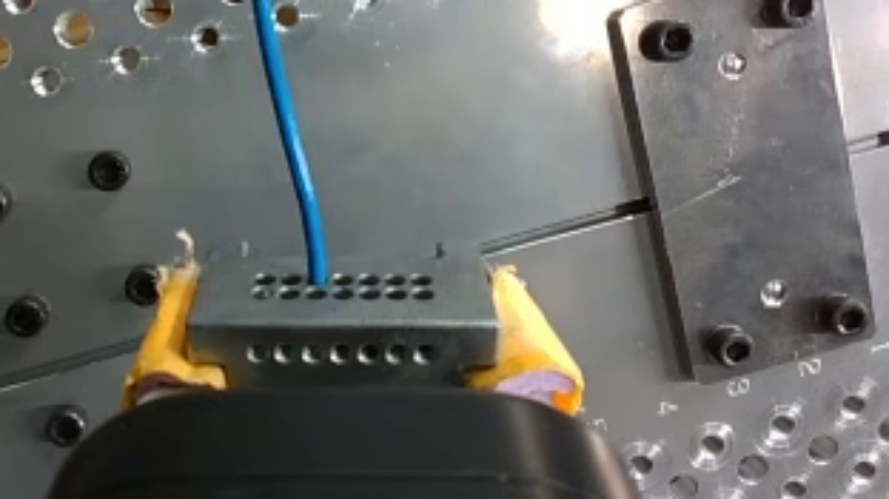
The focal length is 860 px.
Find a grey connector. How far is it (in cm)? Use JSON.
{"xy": [349, 340], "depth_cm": 11.4}
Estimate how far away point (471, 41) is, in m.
0.21
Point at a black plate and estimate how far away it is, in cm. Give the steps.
Pixel: (742, 166)
Endpoints: (648, 192), (849, 149)
Span in pixels = √((849 - 648)² + (192 - 149)²) = 206 px
Real span ≈ 5.1 cm
Distance = focal length × real span / span in pixels = 860 × 5.1 / 206 = 21.3 cm
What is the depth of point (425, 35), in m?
0.21
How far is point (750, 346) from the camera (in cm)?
22.0
